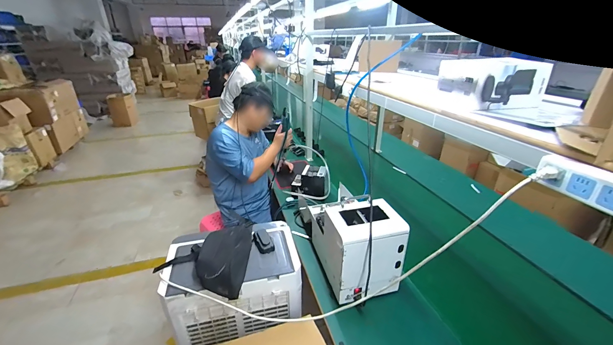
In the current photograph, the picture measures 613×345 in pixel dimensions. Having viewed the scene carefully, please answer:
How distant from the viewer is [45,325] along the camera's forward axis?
1807mm

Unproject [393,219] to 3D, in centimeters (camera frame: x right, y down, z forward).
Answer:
(29.0, 15.4, 92.1)

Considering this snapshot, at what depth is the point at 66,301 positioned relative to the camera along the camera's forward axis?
200.3 centimetres

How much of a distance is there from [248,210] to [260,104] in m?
0.681

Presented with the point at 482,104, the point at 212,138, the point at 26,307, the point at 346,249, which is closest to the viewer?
the point at 482,104

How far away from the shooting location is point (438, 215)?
1718 millimetres

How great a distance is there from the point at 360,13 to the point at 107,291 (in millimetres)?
3100

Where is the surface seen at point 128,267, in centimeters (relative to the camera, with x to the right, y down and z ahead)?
(-150.8, 80.4, 235.1)

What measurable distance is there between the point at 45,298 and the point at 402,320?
2.524m

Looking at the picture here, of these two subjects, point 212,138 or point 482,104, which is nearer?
point 482,104

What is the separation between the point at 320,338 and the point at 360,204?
43.4cm

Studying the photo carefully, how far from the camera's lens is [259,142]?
203.5 cm

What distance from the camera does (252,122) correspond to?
1.801 metres

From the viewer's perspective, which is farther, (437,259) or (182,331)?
(437,259)

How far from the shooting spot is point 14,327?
1.787 metres

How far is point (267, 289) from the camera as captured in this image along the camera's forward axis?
3.028ft

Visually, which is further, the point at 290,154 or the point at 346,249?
the point at 290,154

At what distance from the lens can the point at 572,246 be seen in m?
1.271

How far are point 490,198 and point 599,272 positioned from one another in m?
0.749

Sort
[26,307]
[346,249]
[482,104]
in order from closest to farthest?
[482,104] → [346,249] → [26,307]

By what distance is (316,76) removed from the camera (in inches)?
74.04

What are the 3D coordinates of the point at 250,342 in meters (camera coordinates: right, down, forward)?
(-0.169, 0.510, 0.835)

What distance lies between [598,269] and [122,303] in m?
2.711
